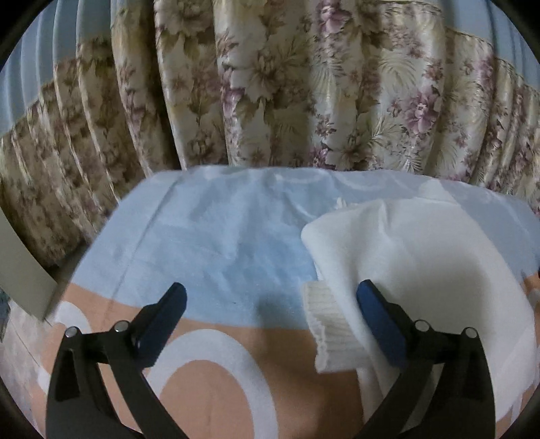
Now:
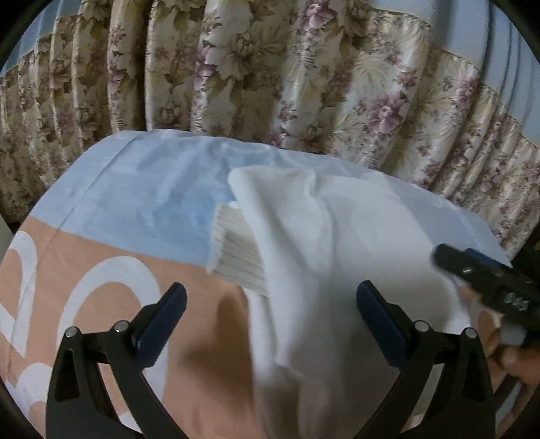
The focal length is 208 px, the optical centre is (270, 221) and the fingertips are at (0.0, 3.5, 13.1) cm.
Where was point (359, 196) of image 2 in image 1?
[428, 217]
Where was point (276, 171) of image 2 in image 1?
[350, 214]
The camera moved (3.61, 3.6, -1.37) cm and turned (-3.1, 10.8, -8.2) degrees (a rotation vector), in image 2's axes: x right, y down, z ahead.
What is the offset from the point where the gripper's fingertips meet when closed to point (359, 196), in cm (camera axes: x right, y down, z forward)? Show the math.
Same point in image 1: (428, 217)
Lens distortion: too large to triangulate
Depth by eye ~ 19.5 cm
Right of the camera ~ 9.0 cm
Down from the camera ~ -2.6 cm
Offset = (right, down, depth) - fingertips = (9.0, -2.6, 19.5) - (0.0, 3.5, 13.1) = (9.0, -6.1, 6.4) cm
Is that point where the fingertips would close? no
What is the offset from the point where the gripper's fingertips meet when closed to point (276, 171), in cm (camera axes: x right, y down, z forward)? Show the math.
Same point in image 1: (350, 214)
Lens distortion: too large to triangulate
Depth by eye ~ 18.6 cm
Right of the camera = (x - centre x) * depth / focal length = (276 - 270) * 18.6 / 208 = 0.5 cm
Down from the camera = (y - centre y) * depth / focal length = (171 - 221) * 18.6 / 208 = -4.5 cm
Offset = (right, down, depth) - fingertips = (0.5, -4.5, 18.6) - (0.0, 3.5, 13.1) = (0.5, -8.0, 5.5) cm
Is that point where the fingertips would close? no
